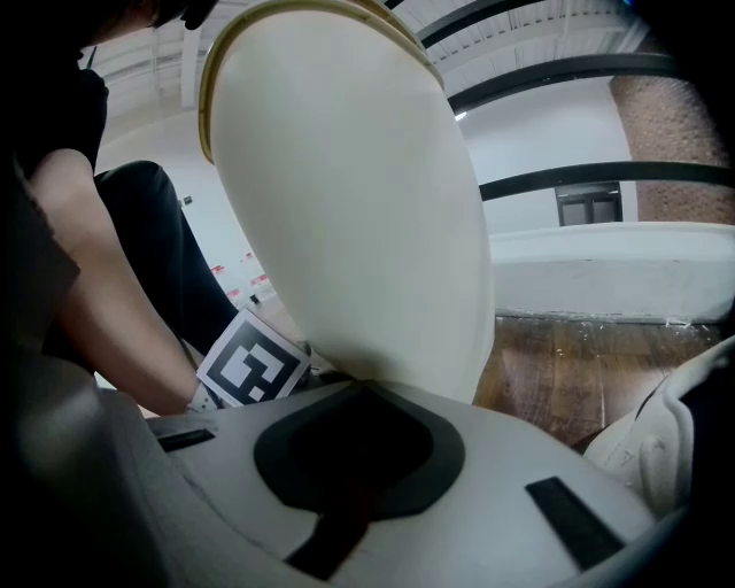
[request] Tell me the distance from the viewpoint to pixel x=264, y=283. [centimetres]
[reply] Around 180.8 centimetres.
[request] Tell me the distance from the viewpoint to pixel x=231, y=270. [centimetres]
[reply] Around 161.5 centimetres.
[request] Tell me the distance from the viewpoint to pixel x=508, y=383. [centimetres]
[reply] Around 17.6 centimetres.
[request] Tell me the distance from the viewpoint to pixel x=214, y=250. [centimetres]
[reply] Around 152.5 centimetres.
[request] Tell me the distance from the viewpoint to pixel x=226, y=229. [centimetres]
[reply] Around 160.5 centimetres.
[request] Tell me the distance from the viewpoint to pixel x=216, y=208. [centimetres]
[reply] Around 152.5 centimetres.
